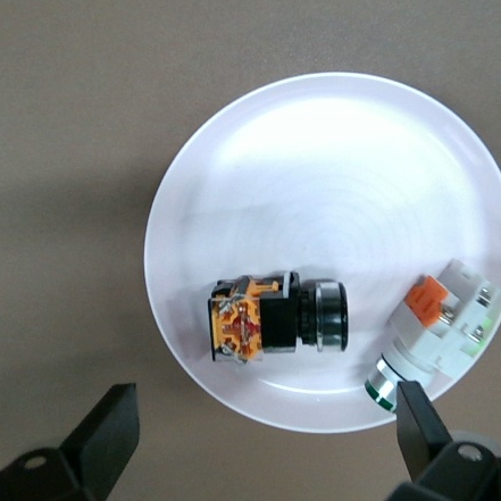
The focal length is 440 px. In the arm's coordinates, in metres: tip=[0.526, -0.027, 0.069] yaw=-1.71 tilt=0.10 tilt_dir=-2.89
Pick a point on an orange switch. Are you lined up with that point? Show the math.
Orange switch: at (276, 317)
Going straight down, the gripper lands at: (268, 335)
Offset right in the image: about 0.004 m
Offset up in the image: about 0.009 m
Image right, in the arm's axes = (cos(yaw), sin(yaw)) = (cos(-1.71), sin(-1.71)) = (-0.139, -0.990)
Image up, in the arm's axes = (-sin(yaw), cos(yaw)) = (0.990, -0.139)
Move = offset right * image right + offset up * image up = 0.004 * (-0.139, -0.990) + 0.009 * (0.990, -0.139) = (0.008, -0.005) m
New position = tip + move = (0.526, -0.027) + (0.008, -0.005) = (0.534, -0.032) m
Distance to move = sqrt(0.008^2 + (-0.005)^2) = 0.009 m
Lined up (within 0.02 m)? 0.009 < 0.02, so yes
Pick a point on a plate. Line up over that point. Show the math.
Plate: at (326, 183)
Going straight down, the gripper lands at: (268, 335)
Offset right in the image: about 0.031 m
Offset up in the image: about 0.069 m
Image right, in the arm's axes = (cos(yaw), sin(yaw)) = (cos(-1.71), sin(-1.71)) = (-0.139, -0.990)
Image up, in the arm's axes = (-sin(yaw), cos(yaw)) = (0.990, -0.139)
Move = offset right * image right + offset up * image up = 0.031 * (-0.139, -0.990) + 0.069 * (0.990, -0.139) = (0.064, -0.040) m
New position = tip + move = (0.526, -0.027) + (0.064, -0.040) = (0.590, -0.067) m
Distance to move = sqrt(0.064^2 + (-0.040)^2) = 0.075 m
Lined up already (within 0.02 m)? 0.075 >= 0.02, so no
